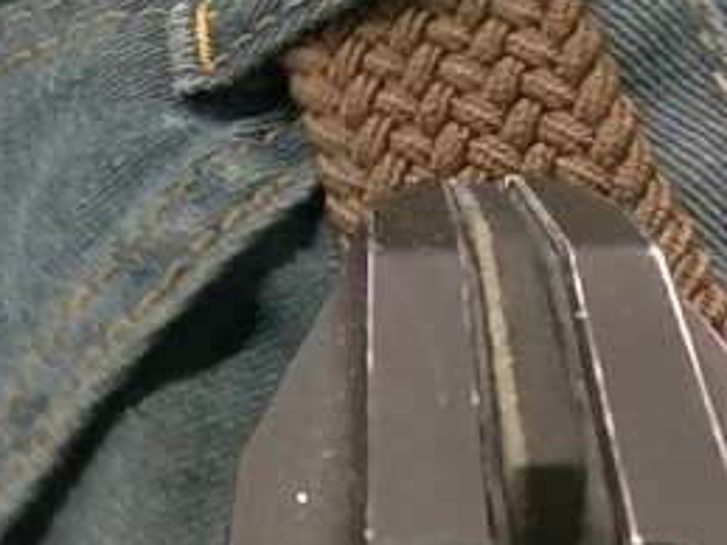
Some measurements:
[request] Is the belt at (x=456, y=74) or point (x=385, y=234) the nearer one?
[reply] point (x=385, y=234)
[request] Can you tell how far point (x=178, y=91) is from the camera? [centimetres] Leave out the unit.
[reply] 11.0
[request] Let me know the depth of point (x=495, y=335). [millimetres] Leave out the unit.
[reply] 68
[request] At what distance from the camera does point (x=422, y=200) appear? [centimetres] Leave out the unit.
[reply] 8.3
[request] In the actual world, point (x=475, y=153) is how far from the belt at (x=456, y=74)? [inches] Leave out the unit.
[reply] 0.3
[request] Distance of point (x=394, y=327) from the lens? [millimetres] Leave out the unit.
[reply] 67
